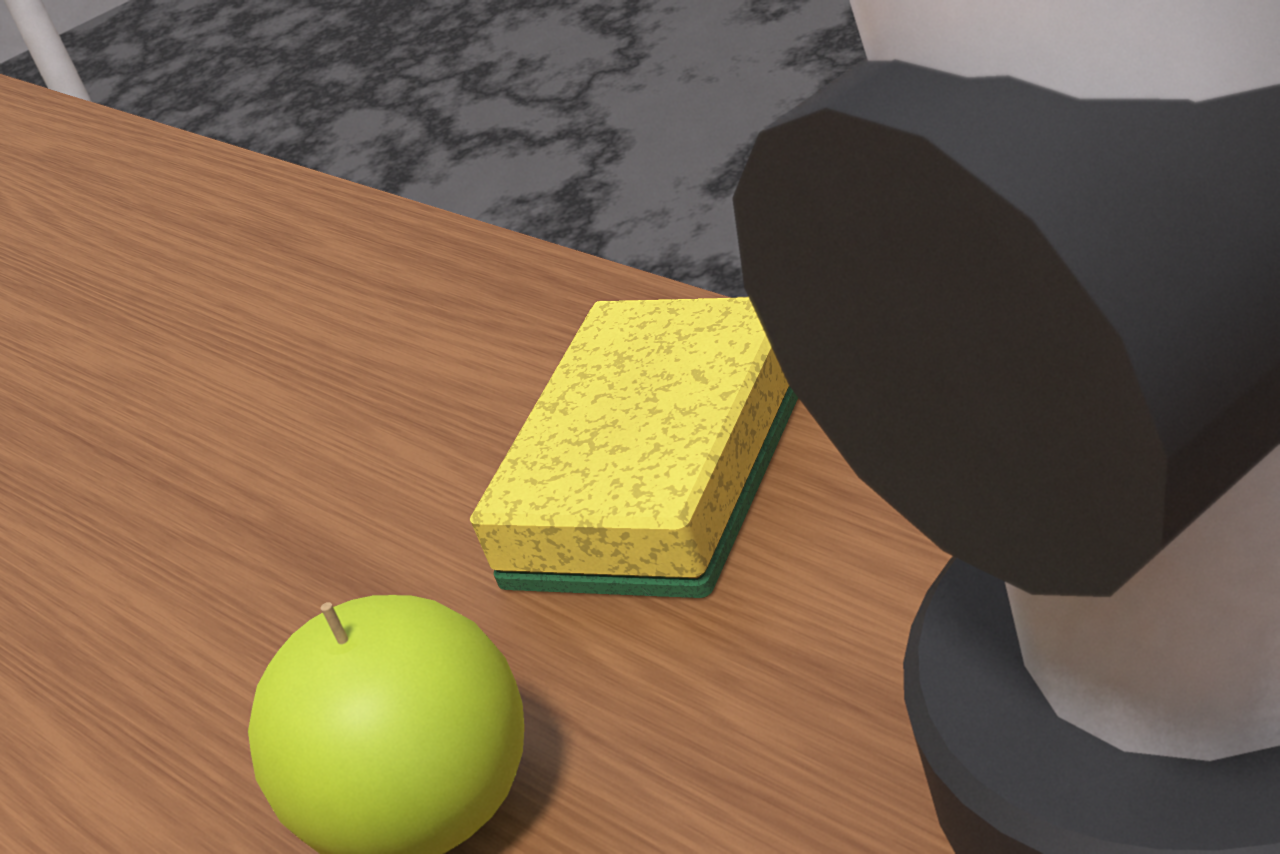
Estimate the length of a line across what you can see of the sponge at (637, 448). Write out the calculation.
Actual span ≈ 6.4 cm
Edges: (536, 403), (752, 499)
Span in pixels = √((752 − 536)² + (499 − 403)²) = 236 px
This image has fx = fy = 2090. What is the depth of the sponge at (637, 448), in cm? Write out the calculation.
Distance = focal length × actual span ÷ span in pixels = 2090 × 6.4 ÷ 236 = 56.7 cm
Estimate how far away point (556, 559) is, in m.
0.52
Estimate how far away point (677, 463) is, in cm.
51.6
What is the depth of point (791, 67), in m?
2.64
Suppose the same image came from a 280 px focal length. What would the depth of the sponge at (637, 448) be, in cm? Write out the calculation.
Distance = focal length × actual span ÷ span in pixels = 280 × 6.4 ÷ 236 = 7.6 cm
